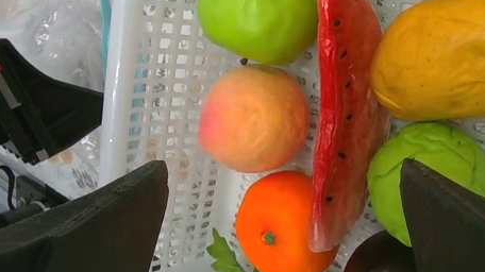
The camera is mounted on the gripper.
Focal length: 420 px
To tow the green apple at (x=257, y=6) farther from the yellow mango, which way should the robot drag it, right or left?
=> left
In a pixel editor, which arrow, right or left, would you hold to drag a marker placed on the yellow mango over to the green apple?
=> left
In a Cartesian frame with y pointing up over the image, would subtracting the y of the green apple from the y of the yellow mango give a negative or positive number?
=> negative
